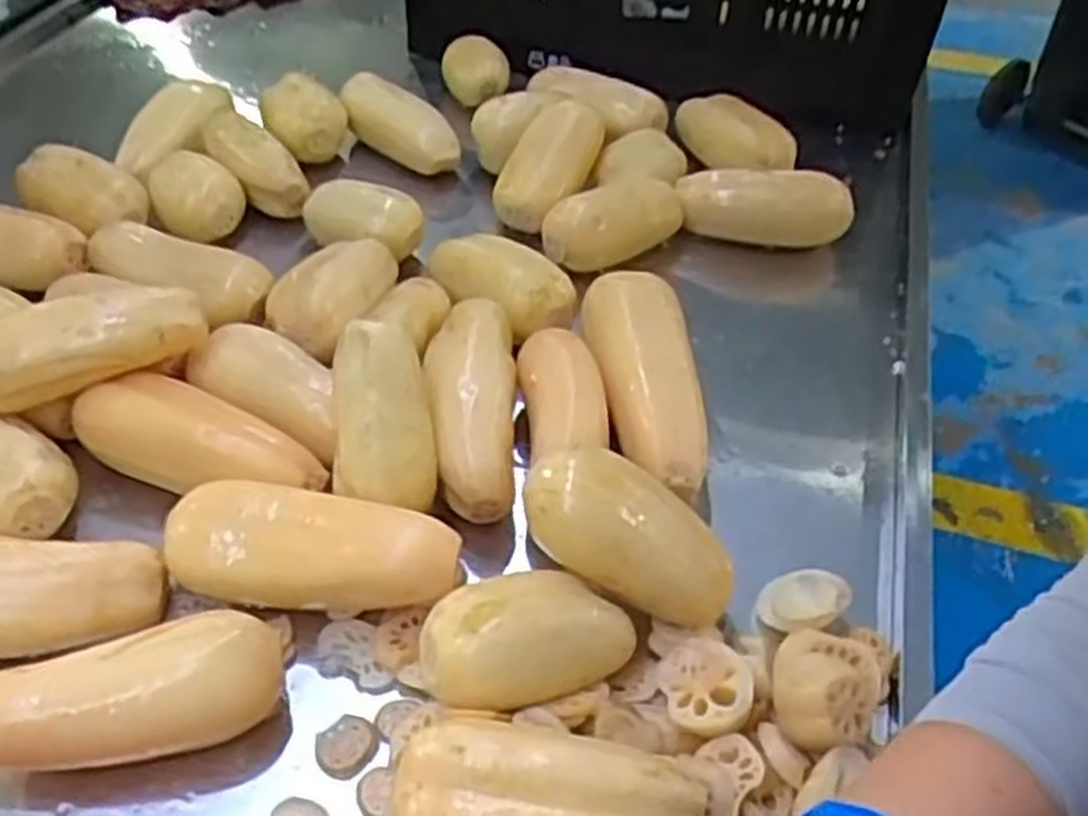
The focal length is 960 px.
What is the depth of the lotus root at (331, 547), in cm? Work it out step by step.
Edge pixels: (163, 530), (463, 574)
True span ~ 19.0 cm
Apparent span = sqrt((463 - 163)**2 + (574 - 530)**2) = 303 px
Depth = focal length * true span / apparent span = 960 * 19.0 / 303 = 60.2 cm
